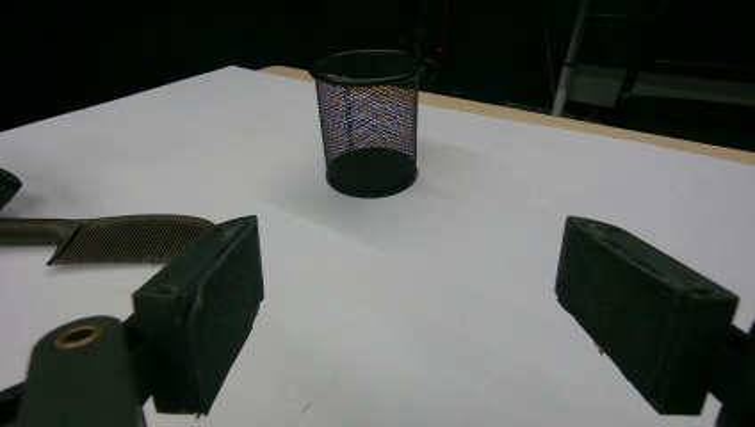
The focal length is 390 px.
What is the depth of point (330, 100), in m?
0.285
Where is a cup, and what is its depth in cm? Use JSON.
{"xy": [371, 125], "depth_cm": 28.7}
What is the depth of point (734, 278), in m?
0.241
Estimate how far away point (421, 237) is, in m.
0.282
